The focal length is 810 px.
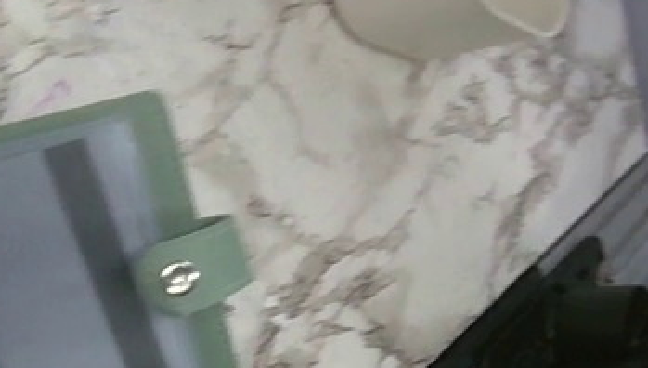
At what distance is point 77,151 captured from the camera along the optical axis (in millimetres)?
237

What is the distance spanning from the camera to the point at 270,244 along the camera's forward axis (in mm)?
354

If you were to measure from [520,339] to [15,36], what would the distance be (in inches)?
13.77

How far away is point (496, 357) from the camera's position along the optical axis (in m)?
0.477

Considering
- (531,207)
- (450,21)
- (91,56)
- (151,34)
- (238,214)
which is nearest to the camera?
(91,56)

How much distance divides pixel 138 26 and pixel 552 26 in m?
0.209

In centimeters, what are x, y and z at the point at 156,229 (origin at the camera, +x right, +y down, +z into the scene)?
(-5.0, 1.4, 24.2)

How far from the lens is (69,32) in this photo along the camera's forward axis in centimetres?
29.2

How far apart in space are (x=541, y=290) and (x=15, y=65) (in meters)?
0.376

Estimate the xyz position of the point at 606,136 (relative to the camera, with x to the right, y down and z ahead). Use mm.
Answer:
(230, -38, 655)

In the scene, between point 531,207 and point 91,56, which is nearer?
point 91,56

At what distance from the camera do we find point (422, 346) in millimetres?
432

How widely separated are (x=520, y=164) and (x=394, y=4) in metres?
0.202

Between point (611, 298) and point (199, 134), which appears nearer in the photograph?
point (199, 134)

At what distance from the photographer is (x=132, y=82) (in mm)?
310

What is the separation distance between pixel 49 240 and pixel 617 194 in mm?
526

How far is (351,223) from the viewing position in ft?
1.308

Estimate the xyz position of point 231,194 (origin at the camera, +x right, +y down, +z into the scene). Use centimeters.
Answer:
(-3.8, 0.5, 34.1)

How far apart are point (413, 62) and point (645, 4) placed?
14.78 inches

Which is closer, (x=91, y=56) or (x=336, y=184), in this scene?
(x=91, y=56)

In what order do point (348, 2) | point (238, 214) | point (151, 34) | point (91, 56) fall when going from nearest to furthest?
point (91, 56) < point (151, 34) < point (238, 214) < point (348, 2)

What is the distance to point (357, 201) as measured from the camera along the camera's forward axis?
1.326ft

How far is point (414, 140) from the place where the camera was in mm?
448
